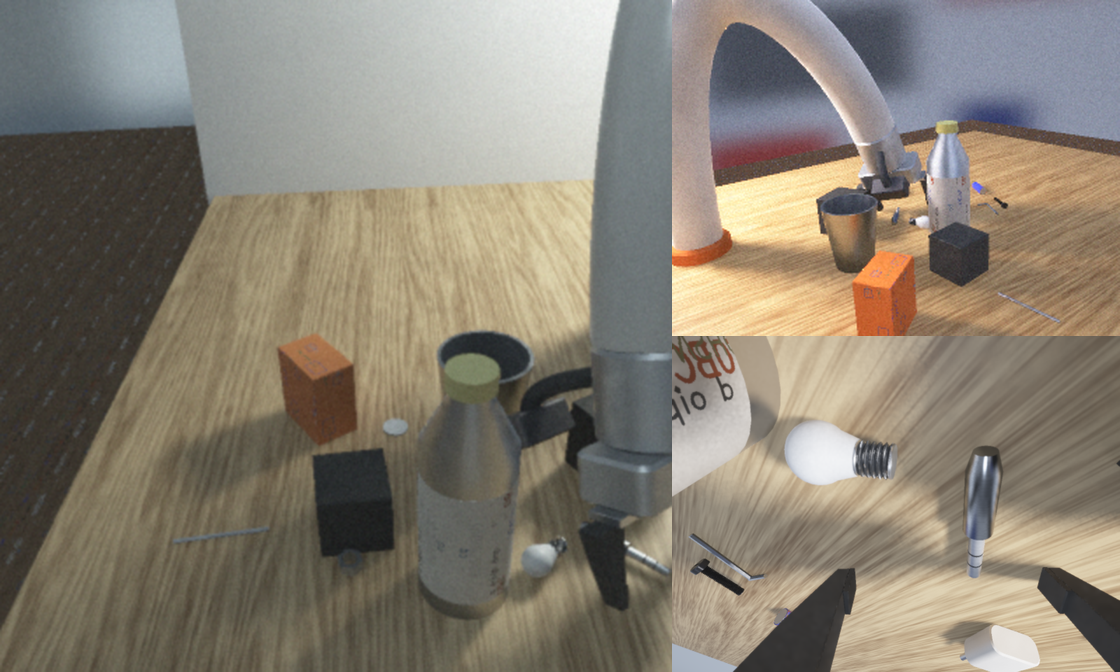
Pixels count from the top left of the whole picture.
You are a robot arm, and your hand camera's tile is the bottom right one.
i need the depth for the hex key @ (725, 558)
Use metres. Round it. 0.15 m.
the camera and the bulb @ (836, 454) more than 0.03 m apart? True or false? True.
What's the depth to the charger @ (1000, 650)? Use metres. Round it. 0.13 m.
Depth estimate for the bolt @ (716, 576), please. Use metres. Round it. 0.16 m.
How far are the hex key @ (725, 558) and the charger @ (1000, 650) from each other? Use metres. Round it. 0.19 m.
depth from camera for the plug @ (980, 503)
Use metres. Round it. 0.07 m.
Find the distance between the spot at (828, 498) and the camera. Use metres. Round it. 0.10 m.
